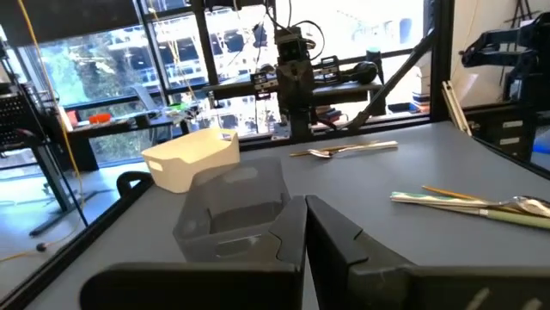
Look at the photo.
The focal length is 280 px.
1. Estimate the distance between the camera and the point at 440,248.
12.8 inches
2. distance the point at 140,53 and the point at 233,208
131.6 inches
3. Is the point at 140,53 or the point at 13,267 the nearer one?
the point at 13,267
